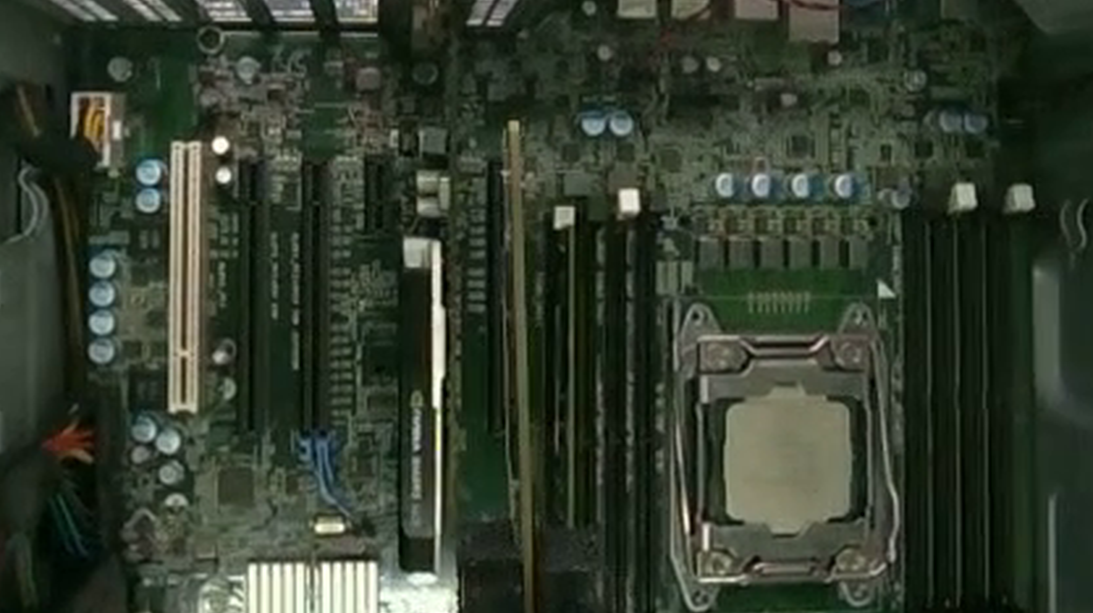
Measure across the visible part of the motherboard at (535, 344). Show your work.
Physical size ≈ 31.6 cm
Edge pixels: (91, 355), (1026, 333)
Size in the image = sqrt((1026 - 91)^2 + (355 - 333)^2) = 935 px
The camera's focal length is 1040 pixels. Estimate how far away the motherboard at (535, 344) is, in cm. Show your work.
Distance from the camera = focal length * physical size / size in the image = 1040 * 31.6 / 935 = 35.1 cm
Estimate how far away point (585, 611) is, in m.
0.130
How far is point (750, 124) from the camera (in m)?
0.356
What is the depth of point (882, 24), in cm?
36.1
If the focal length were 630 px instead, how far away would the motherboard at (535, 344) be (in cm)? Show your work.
Distance from the camera = focal length * physical size / size in the image = 630 * 31.6 / 935 = 21.3 cm
